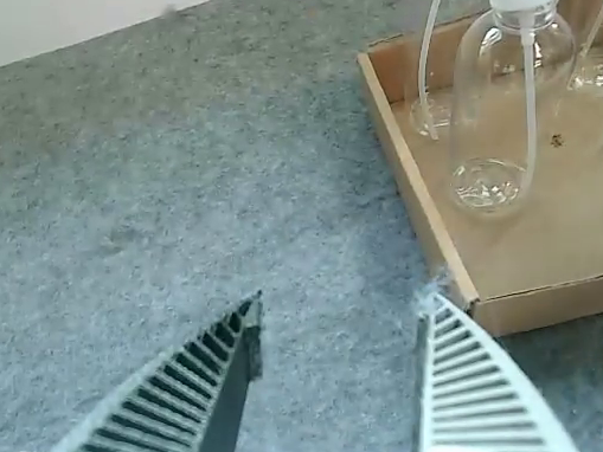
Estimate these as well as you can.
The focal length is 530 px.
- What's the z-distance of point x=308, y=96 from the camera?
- Point x=308, y=96 is at a depth of 32.7 cm.
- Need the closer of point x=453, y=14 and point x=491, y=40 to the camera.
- Of the two, point x=453, y=14 and point x=491, y=40, the one nearest the camera is point x=491, y=40.
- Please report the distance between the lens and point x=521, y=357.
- The photo places point x=521, y=357 at a depth of 22.1 cm.
